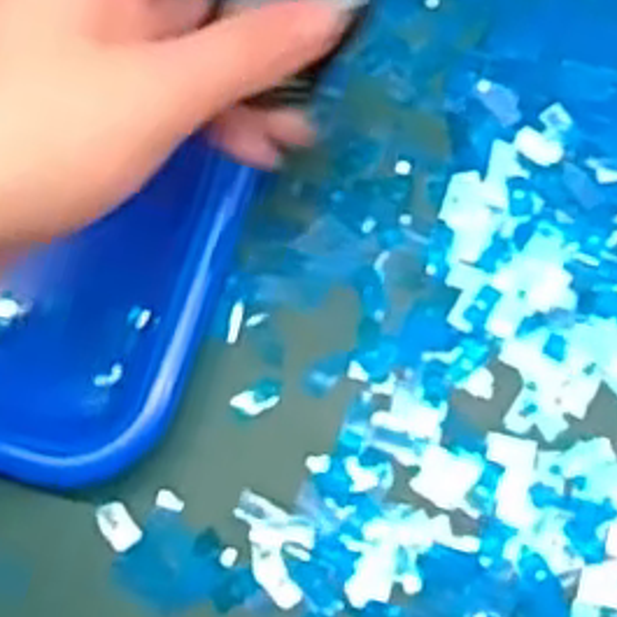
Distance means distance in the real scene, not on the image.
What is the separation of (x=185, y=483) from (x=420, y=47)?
0.520 ft

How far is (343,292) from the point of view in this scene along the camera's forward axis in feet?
1.36

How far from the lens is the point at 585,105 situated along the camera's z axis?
0.42m

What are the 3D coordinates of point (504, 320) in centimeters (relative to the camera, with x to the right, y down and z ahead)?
(6.1, 0.4, 40.9)

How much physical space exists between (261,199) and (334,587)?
0.399ft

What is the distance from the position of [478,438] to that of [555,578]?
0.05m

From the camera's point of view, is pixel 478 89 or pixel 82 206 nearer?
pixel 82 206

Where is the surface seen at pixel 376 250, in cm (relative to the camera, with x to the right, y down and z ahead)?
(2.2, -1.9, 41.7)

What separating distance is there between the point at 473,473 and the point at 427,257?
0.07 metres

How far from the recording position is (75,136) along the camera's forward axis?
304mm

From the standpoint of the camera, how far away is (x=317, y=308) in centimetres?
41.5

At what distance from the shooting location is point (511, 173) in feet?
1.37

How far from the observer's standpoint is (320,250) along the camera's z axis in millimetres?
419

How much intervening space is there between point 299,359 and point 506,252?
0.07 m

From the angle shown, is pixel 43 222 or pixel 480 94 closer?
pixel 43 222

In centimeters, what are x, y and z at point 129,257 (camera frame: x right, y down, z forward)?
(-5.7, -1.7, 42.6)

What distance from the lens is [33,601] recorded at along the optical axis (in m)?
0.41

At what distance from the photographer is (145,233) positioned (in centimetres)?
42.8

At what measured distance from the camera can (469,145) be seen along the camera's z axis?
421 millimetres

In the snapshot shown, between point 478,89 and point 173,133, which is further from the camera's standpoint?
point 478,89

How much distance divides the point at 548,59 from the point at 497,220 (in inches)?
2.31
